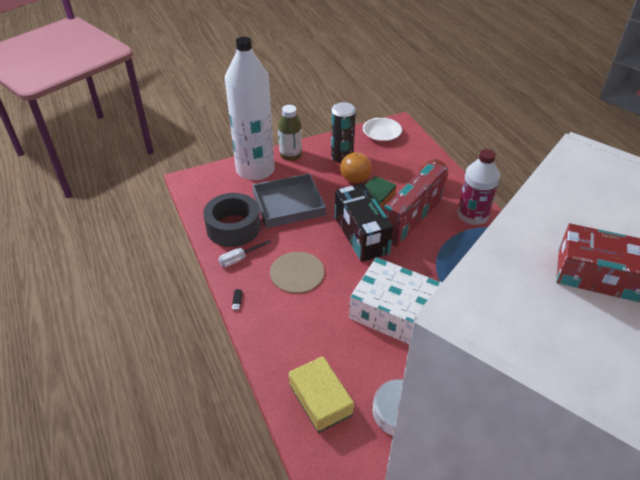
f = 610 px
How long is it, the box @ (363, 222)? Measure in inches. 6.1 in
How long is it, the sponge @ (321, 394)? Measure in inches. 4.0 in
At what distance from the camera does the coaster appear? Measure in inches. 45.6 in
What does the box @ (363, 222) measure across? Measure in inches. 3.5 in
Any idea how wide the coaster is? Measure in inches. 4.0 in
